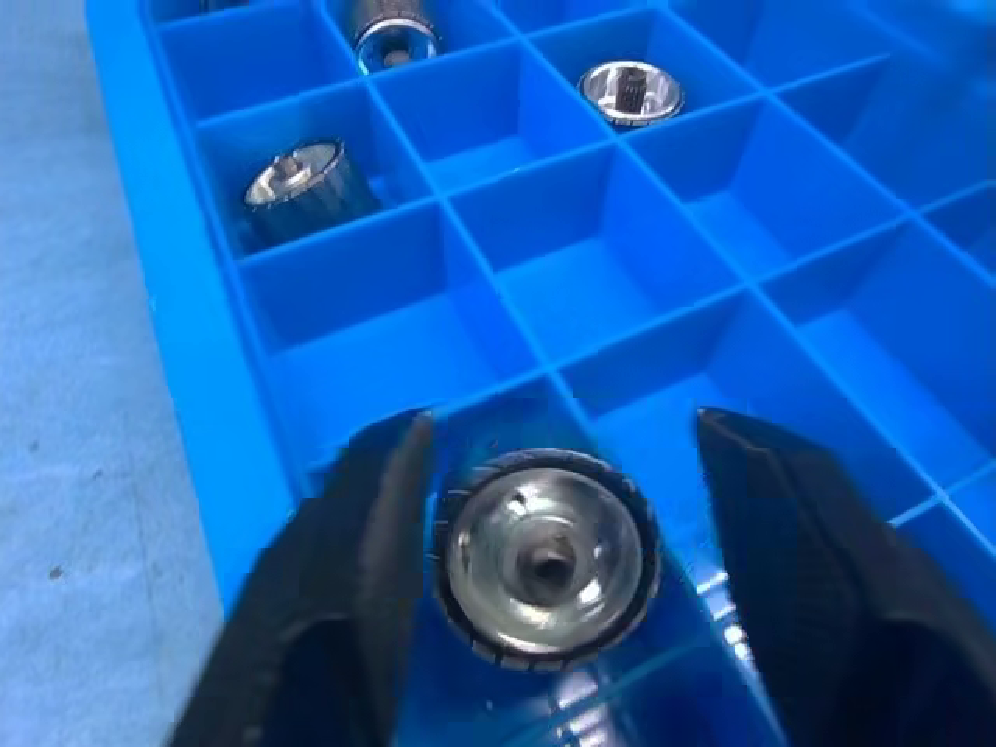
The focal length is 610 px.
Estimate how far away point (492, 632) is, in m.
0.10
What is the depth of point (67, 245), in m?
0.20
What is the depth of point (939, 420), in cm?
15.5
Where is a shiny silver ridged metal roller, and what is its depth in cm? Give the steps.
Position in the image: (308, 190)
Opposite edges: (249, 211), (359, 172)
Span in pixels = sqrt((359 - 249)^2 + (211 - 172)^2) = 117 px
Physical span: about 3.3 cm
Depth = focal length * physical span / span in pixels = 610 * 3.3 / 117 = 17.2 cm
